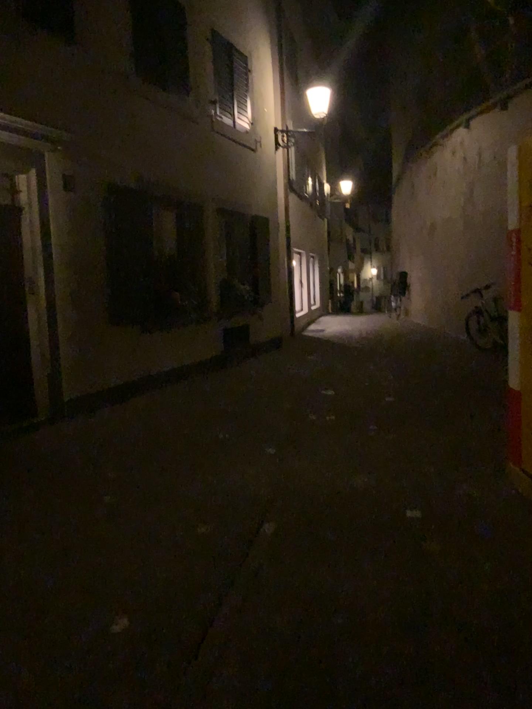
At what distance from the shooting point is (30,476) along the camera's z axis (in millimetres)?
4395

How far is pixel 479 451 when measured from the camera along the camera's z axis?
4.49 metres

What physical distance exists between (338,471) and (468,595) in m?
1.81

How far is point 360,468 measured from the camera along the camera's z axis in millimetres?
4434

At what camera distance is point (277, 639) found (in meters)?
2.44

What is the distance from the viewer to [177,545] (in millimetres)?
3293

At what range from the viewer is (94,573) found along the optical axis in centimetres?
297

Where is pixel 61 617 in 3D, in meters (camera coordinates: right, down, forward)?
(-0.90, 1.20, 2.60)

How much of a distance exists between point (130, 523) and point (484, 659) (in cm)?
213

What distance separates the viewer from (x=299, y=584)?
2.87 meters

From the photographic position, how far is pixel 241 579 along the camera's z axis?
2.94 m

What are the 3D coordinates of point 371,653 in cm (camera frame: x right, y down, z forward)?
(41, 119, 229)

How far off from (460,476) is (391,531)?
0.98 metres

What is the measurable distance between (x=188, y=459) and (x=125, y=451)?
58cm

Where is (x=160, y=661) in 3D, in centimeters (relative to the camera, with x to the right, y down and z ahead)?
(-41, 124, 232)

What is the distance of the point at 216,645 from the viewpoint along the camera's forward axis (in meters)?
2.42
